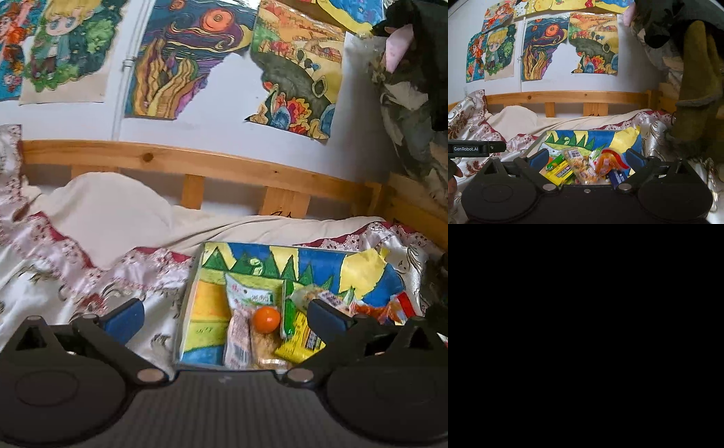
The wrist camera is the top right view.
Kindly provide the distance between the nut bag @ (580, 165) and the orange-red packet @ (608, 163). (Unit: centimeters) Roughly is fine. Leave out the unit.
6
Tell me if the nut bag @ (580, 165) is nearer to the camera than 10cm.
no
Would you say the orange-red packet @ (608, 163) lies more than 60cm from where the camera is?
no
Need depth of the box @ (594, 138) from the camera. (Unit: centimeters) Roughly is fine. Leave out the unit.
45
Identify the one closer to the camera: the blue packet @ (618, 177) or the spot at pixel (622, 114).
blue packet @ (618, 177)
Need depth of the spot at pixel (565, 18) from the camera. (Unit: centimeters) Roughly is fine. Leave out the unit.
54
